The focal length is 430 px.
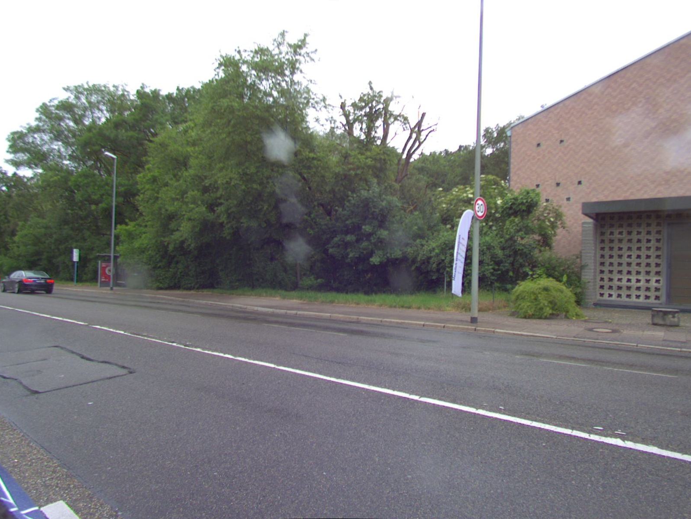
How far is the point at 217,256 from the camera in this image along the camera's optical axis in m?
28.6

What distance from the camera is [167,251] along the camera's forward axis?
28.4 m

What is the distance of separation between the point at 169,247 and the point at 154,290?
3544mm

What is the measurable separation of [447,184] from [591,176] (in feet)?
126

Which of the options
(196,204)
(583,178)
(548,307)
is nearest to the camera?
(548,307)

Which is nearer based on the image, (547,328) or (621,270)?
(547,328)

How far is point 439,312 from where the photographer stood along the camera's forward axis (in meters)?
15.1

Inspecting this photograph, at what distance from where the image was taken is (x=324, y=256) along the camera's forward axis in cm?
2373

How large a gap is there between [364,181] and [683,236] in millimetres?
13053

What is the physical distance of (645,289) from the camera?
16.7 meters

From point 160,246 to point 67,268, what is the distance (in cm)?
2254

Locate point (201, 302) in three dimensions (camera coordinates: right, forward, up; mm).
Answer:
(-7506, 22182, -2156)

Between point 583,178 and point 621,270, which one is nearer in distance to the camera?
point 621,270

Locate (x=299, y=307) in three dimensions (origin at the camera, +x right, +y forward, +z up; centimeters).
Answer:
(-189, 1758, -192)

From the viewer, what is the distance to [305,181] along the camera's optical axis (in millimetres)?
23495

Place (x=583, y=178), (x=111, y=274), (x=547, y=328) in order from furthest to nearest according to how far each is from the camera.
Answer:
(x=111, y=274) > (x=583, y=178) > (x=547, y=328)

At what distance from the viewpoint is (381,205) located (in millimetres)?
19395

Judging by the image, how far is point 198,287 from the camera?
98.6 ft

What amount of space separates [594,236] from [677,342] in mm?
8575

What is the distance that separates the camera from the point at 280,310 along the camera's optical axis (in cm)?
1638

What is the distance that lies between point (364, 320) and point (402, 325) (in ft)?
4.50

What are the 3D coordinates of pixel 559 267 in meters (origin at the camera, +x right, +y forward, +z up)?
(8.38, 17.10, -0.31)

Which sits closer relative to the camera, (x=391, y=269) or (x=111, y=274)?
(x=391, y=269)
